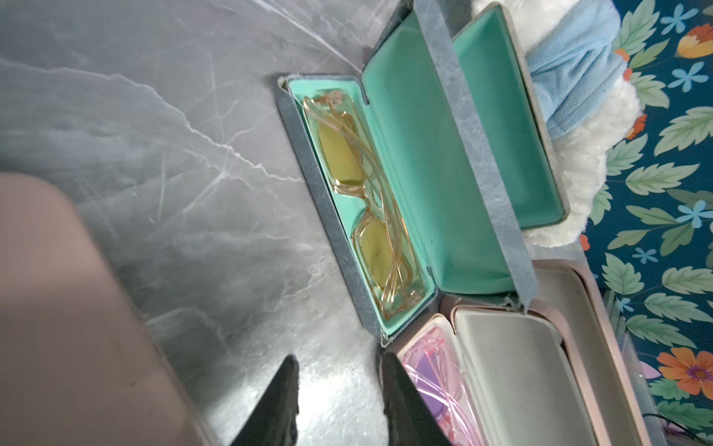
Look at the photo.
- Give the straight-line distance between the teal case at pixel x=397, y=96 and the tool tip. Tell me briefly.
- Around 15.2 centimeters to the teal case.
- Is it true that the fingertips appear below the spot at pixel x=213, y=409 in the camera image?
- No.
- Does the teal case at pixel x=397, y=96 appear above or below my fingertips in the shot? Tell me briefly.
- The teal case at pixel x=397, y=96 appears above the fingertips in the shot.
